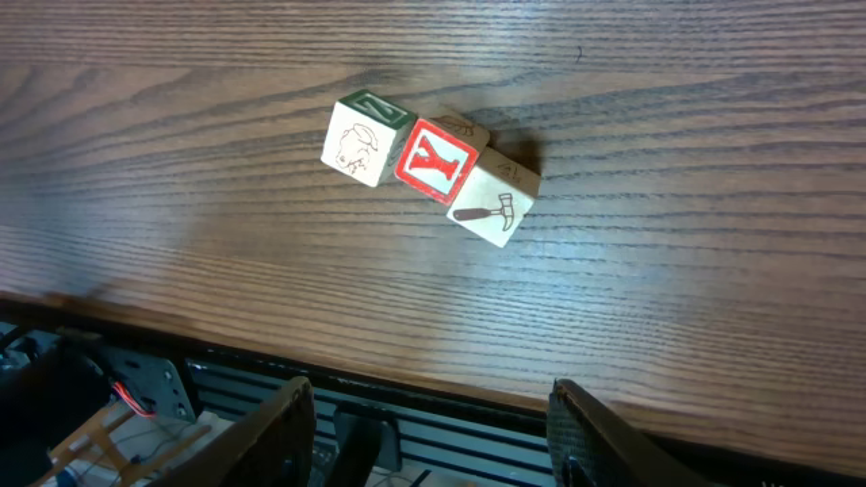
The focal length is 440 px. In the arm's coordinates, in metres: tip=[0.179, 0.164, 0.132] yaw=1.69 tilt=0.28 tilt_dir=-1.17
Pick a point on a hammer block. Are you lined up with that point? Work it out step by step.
Hammer block: pixel (497, 195)
Where the gripper would land: (499, 201)
Offset right in the image: about -0.001 m
Offset up in the image: about 0.003 m
Image right, in the arm's axes = (cos(yaw), sin(yaw)) = (cos(1.69), sin(1.69)) = (-0.119, 0.993)
Image up, in the arm's axes = (-sin(yaw), cos(yaw)) = (-0.993, -0.119)
Move = offset right * image right + offset up * image up = -0.001 * (-0.119, 0.993) + 0.003 * (-0.993, -0.119) = (-0.003, -0.001) m
Goal = tip + move = (0.179, 0.164) + (-0.003, -0.001) = (0.176, 0.163) m
Distance to move = sqrt((-0.003)^2 + (-0.001)^2) = 0.003 m
Lined up (within 0.02 m)? 0.003 < 0.02, so yes
